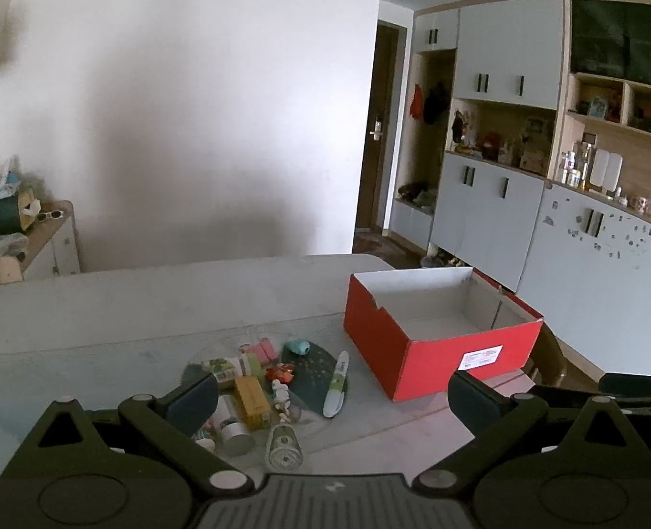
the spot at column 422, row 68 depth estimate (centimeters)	259
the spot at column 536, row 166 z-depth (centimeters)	182
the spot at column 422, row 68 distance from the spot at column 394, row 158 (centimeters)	85
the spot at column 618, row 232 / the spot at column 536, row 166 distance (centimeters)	69
